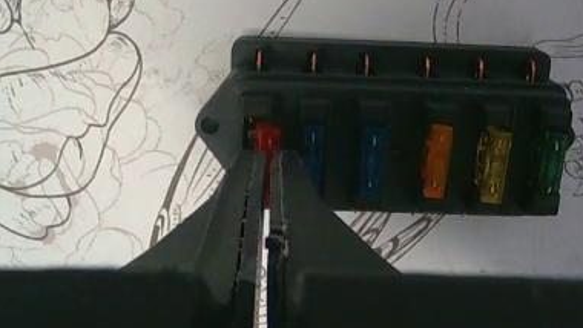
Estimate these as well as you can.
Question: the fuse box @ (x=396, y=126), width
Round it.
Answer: 5 centimetres

